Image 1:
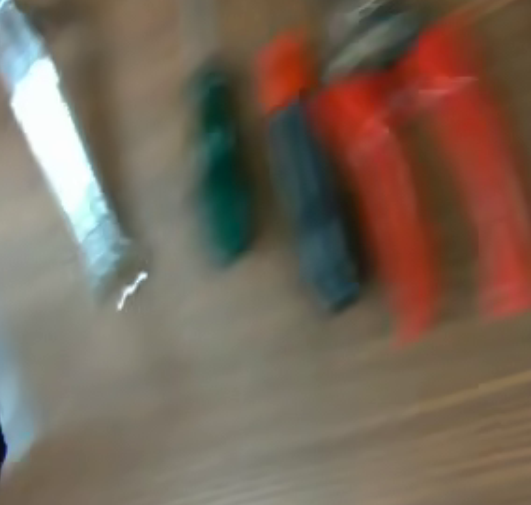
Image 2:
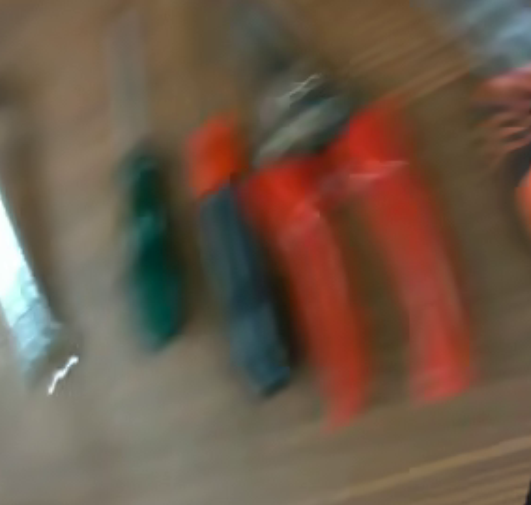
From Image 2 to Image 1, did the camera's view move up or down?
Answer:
down
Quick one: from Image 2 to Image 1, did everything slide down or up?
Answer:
up
